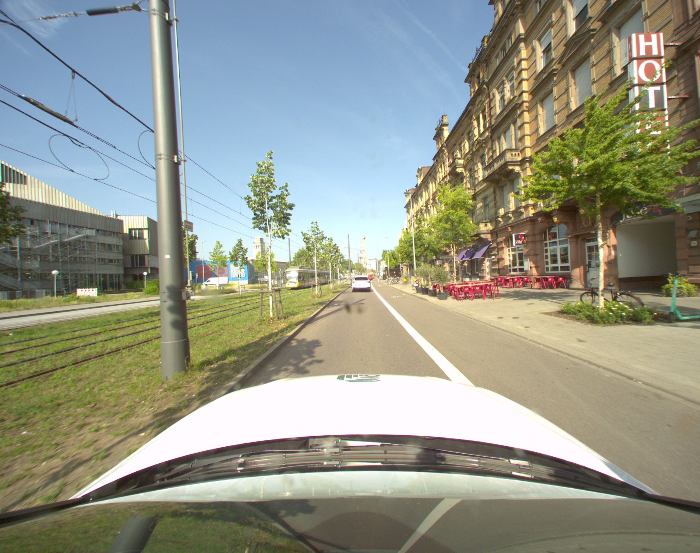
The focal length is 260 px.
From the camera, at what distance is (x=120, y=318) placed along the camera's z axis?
1324 centimetres

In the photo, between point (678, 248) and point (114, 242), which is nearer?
point (678, 248)

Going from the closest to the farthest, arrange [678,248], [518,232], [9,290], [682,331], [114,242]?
[682,331]
[678,248]
[518,232]
[9,290]
[114,242]

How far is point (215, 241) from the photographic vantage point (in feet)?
132

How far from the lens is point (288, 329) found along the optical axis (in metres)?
7.01

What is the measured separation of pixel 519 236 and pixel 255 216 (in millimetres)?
16679

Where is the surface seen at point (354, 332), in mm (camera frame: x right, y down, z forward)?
(-18, 1549, 7164)

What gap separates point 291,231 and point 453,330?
6018 mm

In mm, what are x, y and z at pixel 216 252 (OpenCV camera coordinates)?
(-20932, -3308, 39790)

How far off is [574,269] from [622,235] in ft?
8.06

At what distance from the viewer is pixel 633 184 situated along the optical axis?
22.7ft

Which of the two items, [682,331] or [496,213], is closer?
[682,331]

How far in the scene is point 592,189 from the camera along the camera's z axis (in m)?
7.08

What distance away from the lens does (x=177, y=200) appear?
13.5 feet

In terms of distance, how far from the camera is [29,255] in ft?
142

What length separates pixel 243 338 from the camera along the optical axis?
658 cm

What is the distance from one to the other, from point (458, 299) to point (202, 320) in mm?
11771

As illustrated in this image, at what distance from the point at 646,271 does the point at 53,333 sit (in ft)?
80.1

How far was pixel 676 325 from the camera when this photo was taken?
5857 mm

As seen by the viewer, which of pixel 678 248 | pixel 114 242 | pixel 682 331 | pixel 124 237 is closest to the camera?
pixel 682 331

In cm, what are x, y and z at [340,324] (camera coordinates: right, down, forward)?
(-45, 155, 830)

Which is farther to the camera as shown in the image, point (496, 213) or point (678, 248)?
point (496, 213)

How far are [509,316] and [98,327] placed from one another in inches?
586
